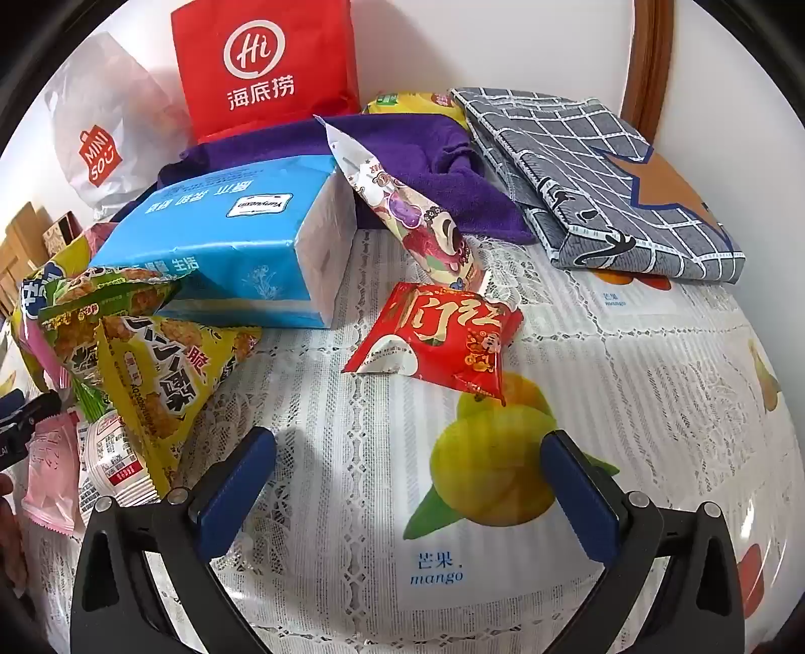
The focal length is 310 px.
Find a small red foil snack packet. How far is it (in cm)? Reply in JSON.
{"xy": [446, 337], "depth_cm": 11.1}
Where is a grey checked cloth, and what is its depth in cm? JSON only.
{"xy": [602, 200], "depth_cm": 17.5}
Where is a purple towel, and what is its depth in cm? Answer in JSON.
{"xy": [417, 164], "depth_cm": 23.9}
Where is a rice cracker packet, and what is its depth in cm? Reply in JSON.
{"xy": [160, 369], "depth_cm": 8.2}
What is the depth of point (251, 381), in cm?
12.6
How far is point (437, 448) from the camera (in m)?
0.109
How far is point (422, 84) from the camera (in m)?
0.346
